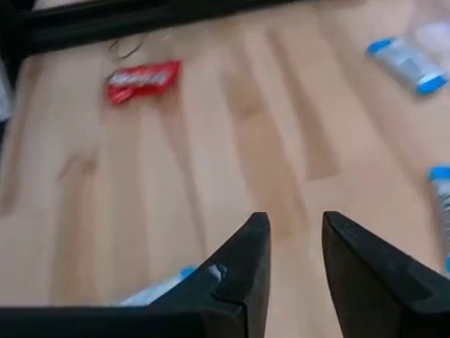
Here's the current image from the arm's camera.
In camera coordinates, the red packet at pixel (147,79) has a depth of 40.5 centimeters.
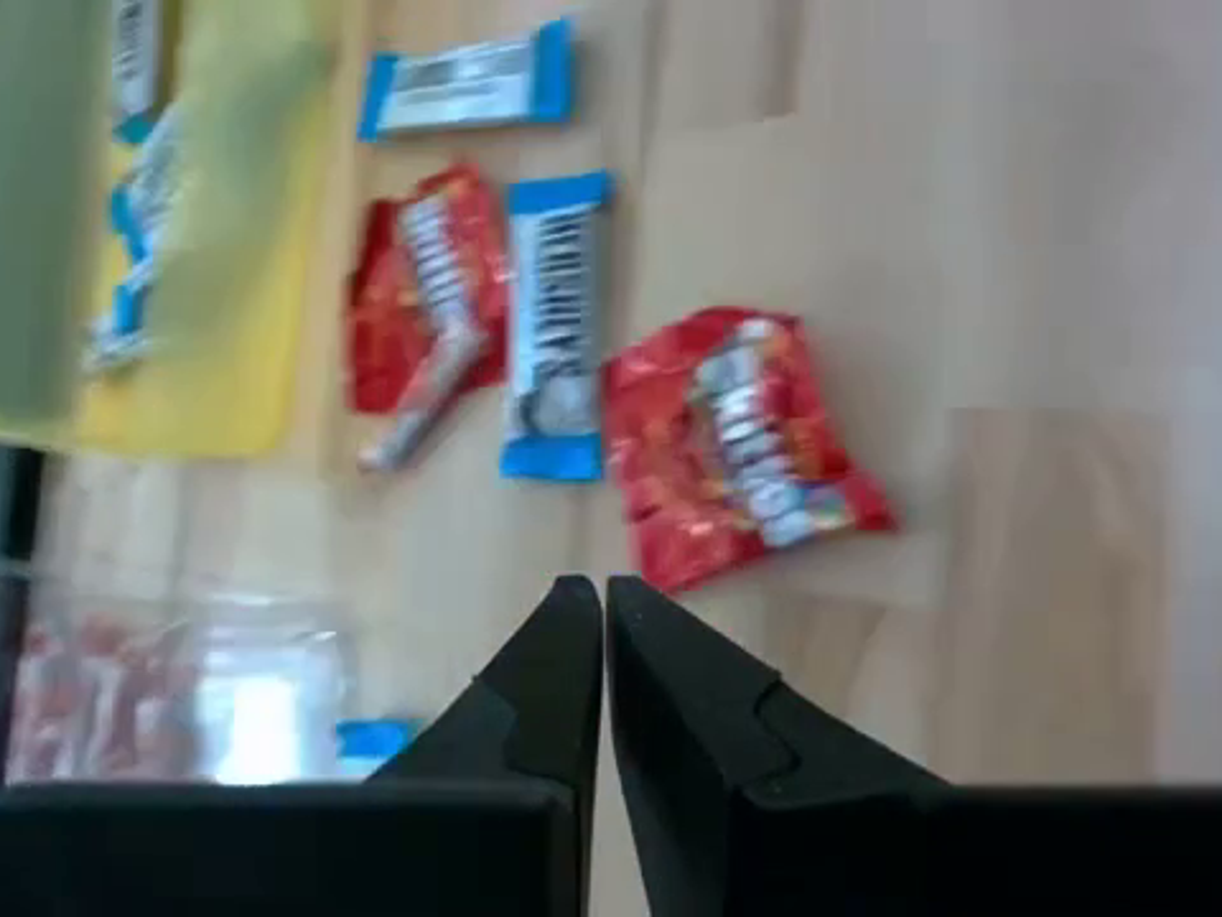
In camera coordinates, the red candy packet at pixel (742,482) has a depth of 21.0 centimeters.
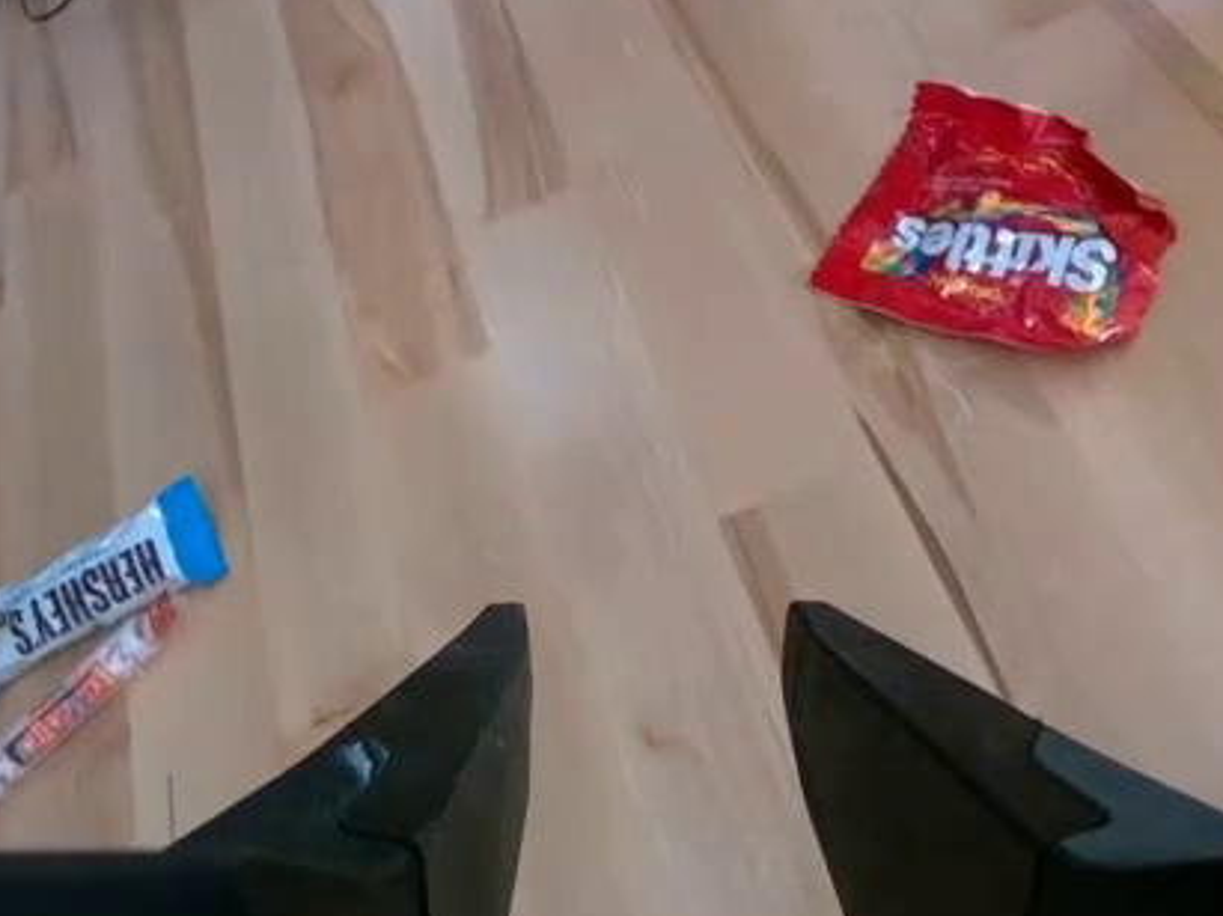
In camera coordinates, the red candy packet has a depth of 25.2 centimeters.
